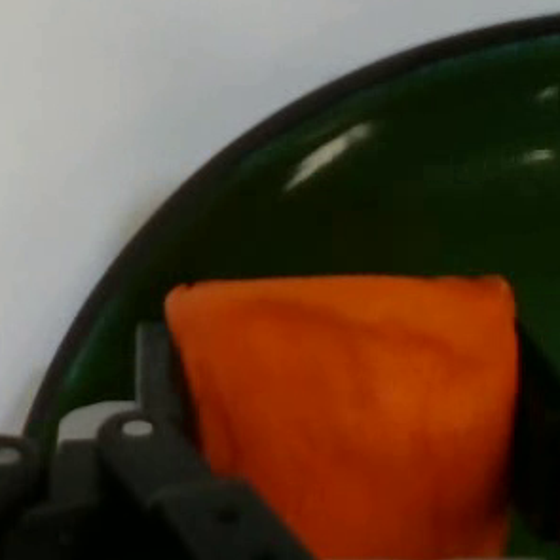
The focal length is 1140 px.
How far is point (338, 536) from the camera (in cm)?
15.7
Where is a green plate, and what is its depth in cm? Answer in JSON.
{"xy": [547, 152], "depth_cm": 22.2}
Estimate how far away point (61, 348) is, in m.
0.227
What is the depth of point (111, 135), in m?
0.266
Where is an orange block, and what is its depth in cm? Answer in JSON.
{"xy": [354, 393], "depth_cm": 16.0}
